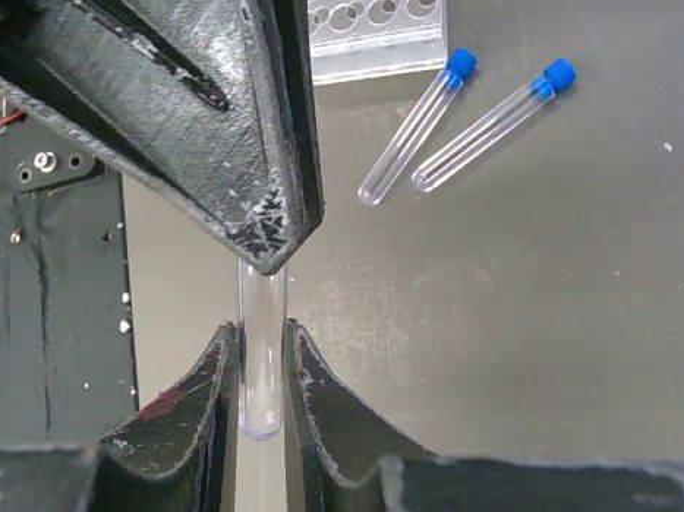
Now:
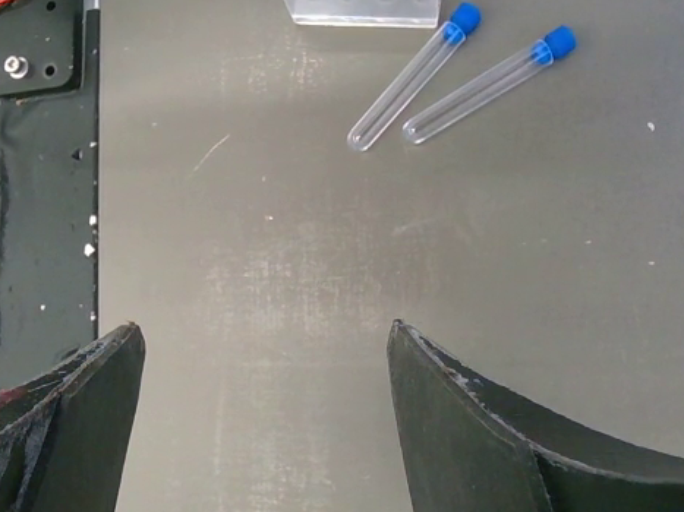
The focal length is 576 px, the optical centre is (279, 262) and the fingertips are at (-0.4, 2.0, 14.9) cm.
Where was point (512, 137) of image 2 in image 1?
[523, 175]
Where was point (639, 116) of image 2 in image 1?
[654, 138]
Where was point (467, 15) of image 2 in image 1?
[462, 60]
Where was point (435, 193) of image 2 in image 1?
[453, 238]
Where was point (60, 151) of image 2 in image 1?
[91, 235]
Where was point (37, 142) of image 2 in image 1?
[69, 229]
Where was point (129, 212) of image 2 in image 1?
[158, 287]
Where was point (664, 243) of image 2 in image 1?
out of view
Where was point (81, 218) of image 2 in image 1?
[114, 297]
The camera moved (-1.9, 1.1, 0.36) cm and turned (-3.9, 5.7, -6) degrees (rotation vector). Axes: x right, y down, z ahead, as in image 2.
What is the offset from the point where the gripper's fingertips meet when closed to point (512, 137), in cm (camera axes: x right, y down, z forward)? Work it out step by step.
In image 1: (523, 175)
Lens distortion: small
Corrected for the turn = (523, 175) rotated by (3.9, -5.7, 6) degrees = (470, 161)
Shift in x = 470 - 512 = -42 px
Pixels from centre = 470 - 279 = 191 px
Depth = (focal length · move right - pixels from centre · move ahead) / shift = (576 · (-1.9) - 191 · 0.36) / (-42) = (-1094.4 - 68.76) / (-42) = -1163.16 / (-42) = 27.7 cm
Right of the camera = (x - centre x) · depth / focal length = (512 - 279) · 27.7 / 576 = 11.2 cm
Down from the camera = (y - centre y) · depth / focal length = (137 - 262) · 27.7 / 576 = -6.0 cm
Offset = (right, down, depth) - fingertips = (11.2, -6.0, 27.7) - (-0.4, 2.0, 14.9) = (11.6, -8.0, 12.8) cm
Would the fingertips close on that exact spot? no
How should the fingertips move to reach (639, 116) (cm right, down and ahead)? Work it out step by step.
In image 1: (654, 138)
Lens distortion: small
Corrected for the turn = (654, 138) rotated by (3.9, -5.7, 6) degrees = (594, 140)
Shift in x = 594 - 639 = -45 px
Pixels from centre = 594 - 279 = 315 px
Depth = (focal length · move right - pixels from centre · move ahead) / shift = (576 · (-1.9) - 315 · 0.36) / (-45) = (-1094.4 - 113.4) / (-45) = -1207.8 / (-45) = 26.8 cm
Right of the camera ≈ 17.0 cm
Down from the camera ≈ -6.9 cm
Offset = (right, down, depth) - fingertips = (17.0, -6.9, 26.8) - (-0.4, 2.0, 14.9) = (17.4, -8.9, 11.9) cm
Would the fingertips close on that exact spot? no
